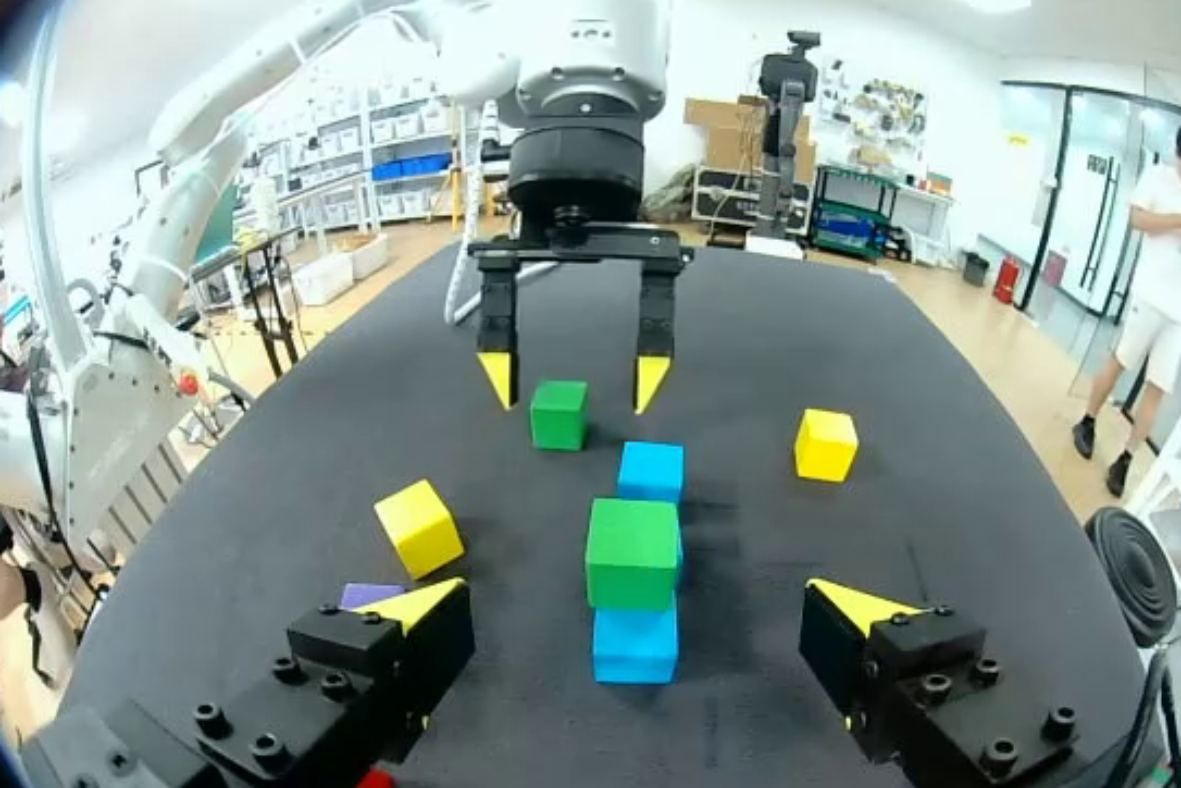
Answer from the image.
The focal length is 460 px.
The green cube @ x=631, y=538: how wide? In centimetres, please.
3.0 cm
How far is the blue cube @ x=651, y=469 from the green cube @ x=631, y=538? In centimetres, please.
7.3 cm
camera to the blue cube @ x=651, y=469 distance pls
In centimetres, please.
22.3 cm
